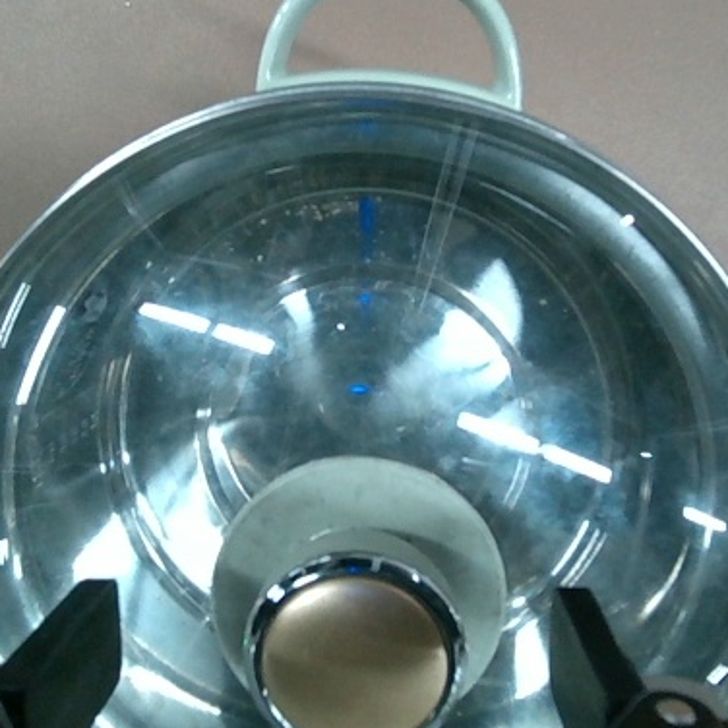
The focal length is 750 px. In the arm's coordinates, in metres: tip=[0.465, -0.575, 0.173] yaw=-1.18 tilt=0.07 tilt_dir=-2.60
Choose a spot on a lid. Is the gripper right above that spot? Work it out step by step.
Lid: pixel (349, 272)
Spot straight below the gripper: (336, 627)
Offset right in the image: about 0.001 m
Offset up in the image: about 0.070 m
Image right, in the arm's axes = (cos(yaw), sin(yaw)) = (cos(-1.18), sin(-1.18)) = (0.381, -0.925)
Image up, in the arm's axes = (-sin(yaw), cos(yaw)) = (0.925, 0.381)
Move = offset right * image right + offset up * image up = 0.001 * (0.381, -0.925) + 0.070 * (0.925, 0.381) = (0.065, 0.026) m
Goal = tip + move = (0.465, -0.575) + (0.065, 0.026) = (0.530, -0.549) m
Distance to move = sqrt(0.065^2 + 0.026^2) = 0.070 m
Lined up (within 0.02 m)? 0.070 >= 0.02, so no
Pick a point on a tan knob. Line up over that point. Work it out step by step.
Tan knob: pixel (353, 659)
Spot straight below the gripper: (336, 627)
Offset right in the image: about 0.004 m
Offset up in the image: about 0.004 m
Image right, in the arm's axes = (cos(yaw), sin(yaw)) = (cos(-1.18), sin(-1.18)) = (0.381, -0.925)
Image up, in the arm's axes = (-sin(yaw), cos(yaw)) = (0.925, 0.381)
Move = offset right * image right + offset up * image up = 0.004 * (0.381, -0.925) + 0.004 * (0.925, 0.381) = (0.005, -0.002) m
Goal = tip + move = (0.465, -0.575) + (0.005, -0.002) = (0.470, -0.577) m
Distance to move = sqrt(0.005^2 + (-0.002)^2) = 0.005 m
Lined up to begin with (within 0.02 m)? 0.005 < 0.02, so yes
